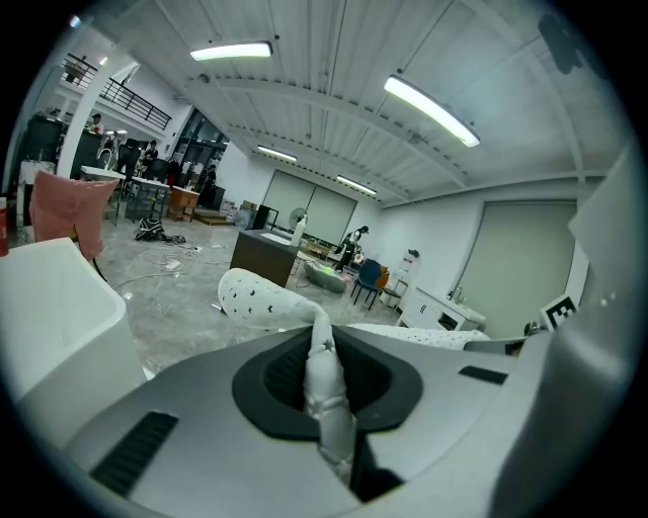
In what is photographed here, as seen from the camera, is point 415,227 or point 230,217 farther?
point 230,217

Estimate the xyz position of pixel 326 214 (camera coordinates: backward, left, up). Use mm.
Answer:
(-5168, -176, 1352)

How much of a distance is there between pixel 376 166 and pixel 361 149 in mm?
679

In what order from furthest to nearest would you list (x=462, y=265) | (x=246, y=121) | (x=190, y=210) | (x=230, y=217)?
(x=230, y=217)
(x=190, y=210)
(x=246, y=121)
(x=462, y=265)

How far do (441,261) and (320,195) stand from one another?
409.6 centimetres

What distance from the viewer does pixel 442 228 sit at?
2552 mm

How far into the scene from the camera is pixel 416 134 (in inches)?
55.92

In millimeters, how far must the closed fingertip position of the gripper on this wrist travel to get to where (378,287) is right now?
2782

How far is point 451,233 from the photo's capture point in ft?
7.627

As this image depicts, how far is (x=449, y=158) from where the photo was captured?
177.4 cm

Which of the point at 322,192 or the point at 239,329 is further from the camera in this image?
the point at 322,192

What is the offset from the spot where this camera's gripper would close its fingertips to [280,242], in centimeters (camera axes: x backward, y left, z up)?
(-118.7, 35.8, 15.6)

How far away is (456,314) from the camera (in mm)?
1361

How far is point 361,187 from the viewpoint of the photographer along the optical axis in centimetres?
396.4

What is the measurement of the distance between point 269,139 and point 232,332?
4363 millimetres

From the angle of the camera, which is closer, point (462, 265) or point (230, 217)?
point (462, 265)

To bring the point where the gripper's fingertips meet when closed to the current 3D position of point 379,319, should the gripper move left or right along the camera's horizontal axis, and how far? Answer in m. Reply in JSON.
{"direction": "right", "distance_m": 0.954}

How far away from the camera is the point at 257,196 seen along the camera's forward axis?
16.597 feet

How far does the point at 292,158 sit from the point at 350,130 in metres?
1.980

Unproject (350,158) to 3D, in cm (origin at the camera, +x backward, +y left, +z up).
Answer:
(-335.8, -72.2, 235.4)

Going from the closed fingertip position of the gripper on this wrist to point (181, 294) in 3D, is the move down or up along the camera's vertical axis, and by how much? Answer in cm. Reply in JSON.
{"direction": "down", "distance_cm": 32.0}

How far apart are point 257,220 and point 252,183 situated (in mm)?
1463

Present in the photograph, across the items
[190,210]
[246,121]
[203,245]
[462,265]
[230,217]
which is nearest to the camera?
[462,265]

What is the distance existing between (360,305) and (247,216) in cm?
465.5

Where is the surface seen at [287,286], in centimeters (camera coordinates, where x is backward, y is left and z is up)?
(-225.4, 52.0, -49.7)

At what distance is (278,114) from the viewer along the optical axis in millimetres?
2365

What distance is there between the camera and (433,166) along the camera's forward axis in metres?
2.199
